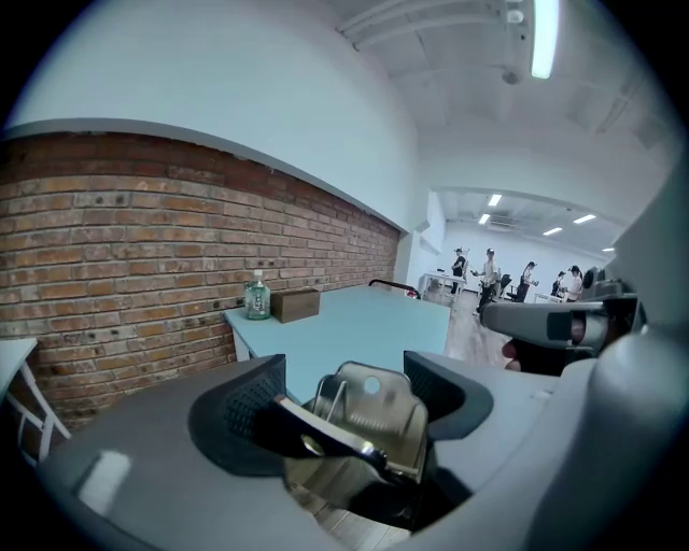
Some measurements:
At what distance from the camera does the point at column 453, row 348 appear? [inches] Tell me briefly. Answer: In this image, the depth of the point at column 453, row 348 is roughly 68.8 in.
Can you tell how far the point at column 478, row 163 is from the camera? [inches] Tell me briefly. Answer: The z-distance from the camera to the point at column 478, row 163 is 55.6 in.
is the point at column 310, row 333 closer than 10 in to the camera Answer: no
